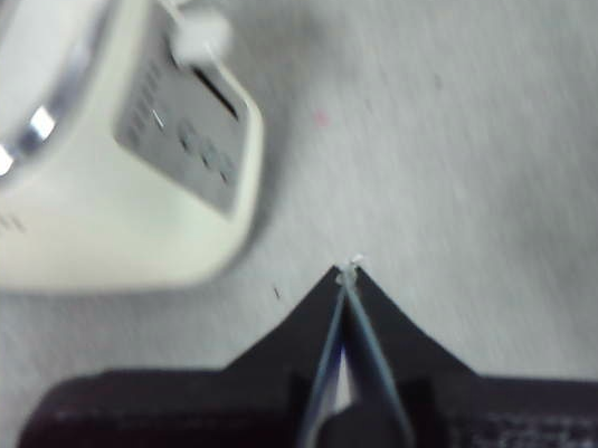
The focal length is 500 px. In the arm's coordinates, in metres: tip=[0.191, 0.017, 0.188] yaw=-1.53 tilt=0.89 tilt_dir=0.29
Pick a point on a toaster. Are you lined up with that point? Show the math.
Toaster: pixel (112, 135)
Spot straight below the gripper: (440, 367)
Offset right in the picture ~ -0.117 m
Offset up in the picture ~ 0.078 m
Picture right, in the arm's axes = (cos(yaw), sin(yaw)) = (cos(-1.53), sin(-1.53)) = (0.041, -0.999)
Picture up, in the arm's axes = (-sin(yaw), cos(yaw)) = (0.999, 0.041)
Move = offset right * picture right + offset up * picture up = -0.117 * (0.041, -0.999) + 0.078 * (0.999, 0.041) = (0.073, 0.120) m
Target = tip + move = (0.191, 0.017) + (0.073, 0.120) = (0.264, 0.137) m
Distance to move = sqrt(0.073**2 + 0.120**2) = 0.140 m
Lined up (within 0.02 m)? 0.140 >= 0.02, so no
